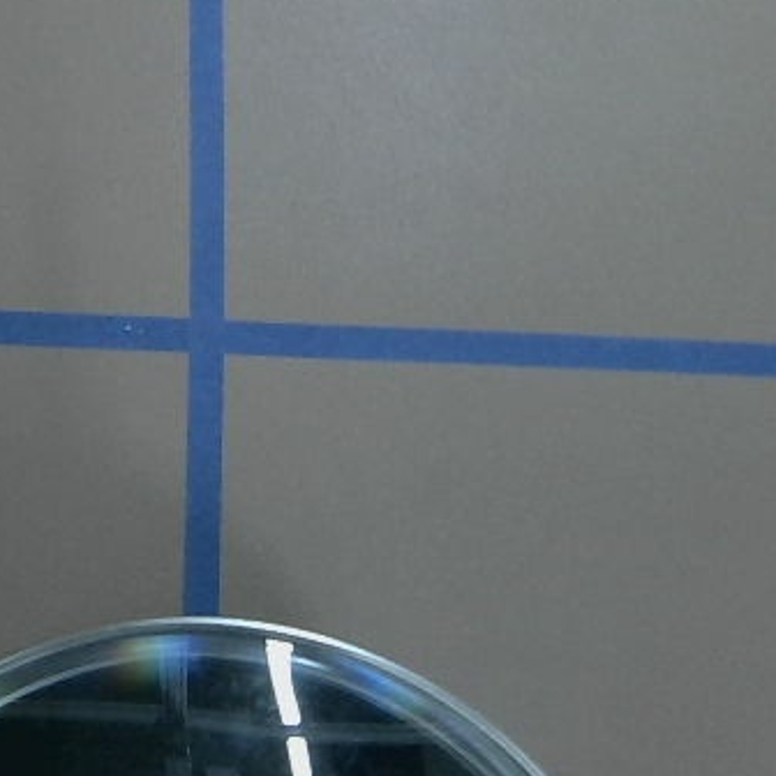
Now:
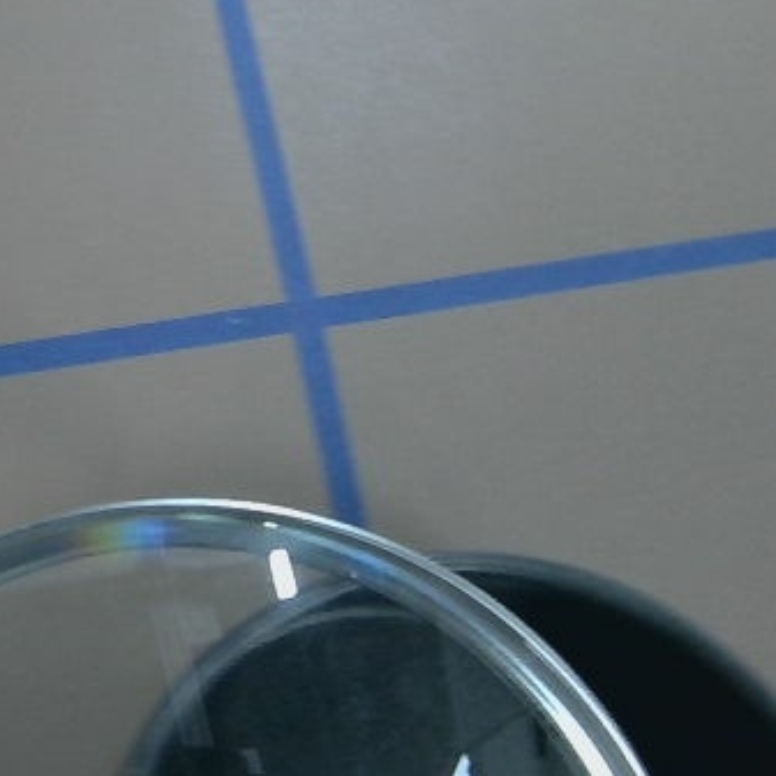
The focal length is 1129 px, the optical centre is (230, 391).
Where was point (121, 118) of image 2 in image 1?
[59, 84]
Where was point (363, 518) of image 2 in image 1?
[218, 569]
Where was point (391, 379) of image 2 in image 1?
[284, 426]
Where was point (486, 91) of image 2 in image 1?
[459, 137]
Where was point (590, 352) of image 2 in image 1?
[506, 441]
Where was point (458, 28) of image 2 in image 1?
[445, 64]
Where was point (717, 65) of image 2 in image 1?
[715, 162]
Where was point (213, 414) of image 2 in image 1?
[83, 422]
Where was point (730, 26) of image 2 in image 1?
[740, 124]
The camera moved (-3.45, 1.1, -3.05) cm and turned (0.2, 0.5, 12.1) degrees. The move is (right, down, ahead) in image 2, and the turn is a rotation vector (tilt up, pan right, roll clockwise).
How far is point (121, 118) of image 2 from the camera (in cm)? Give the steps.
In image 1: (59, 84)
Lens distortion: small
Corrected for the turn = (59, 84) rotated by (-0.2, -0.5, -12.1) degrees = (-11, 131)
Shift in x = -11 - 121 = -132 px
Pixels from centre = -11 - 230 = -241 px
Depth = (focal length × move right - pixels from centre × move ahead) / shift = (1129 × (-3.45) - (-241) × (-3.05)) / (-132) = (-3895.05 - 735.05) / (-132) = -4630.1 / (-132) = 35.1 cm
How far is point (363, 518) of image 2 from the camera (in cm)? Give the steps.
In image 1: (218, 569)
Lens distortion: small
Corrected for the turn = (218, 569) rotated by (-0.2, -0.5, -12.1) degrees = (246, 573)
Shift in x = 246 - 363 = -117 px
Pixels from centre = 246 - 230 = 16 px
Depth = (focal length × move right - pixels from centre × move ahead) / shift = (1129 × (-3.45) - 16 × (-3.05)) / (-117) = (-3895.05 - (-48.8)) / (-117) = -3846.25 / (-117) = 32.9 cm
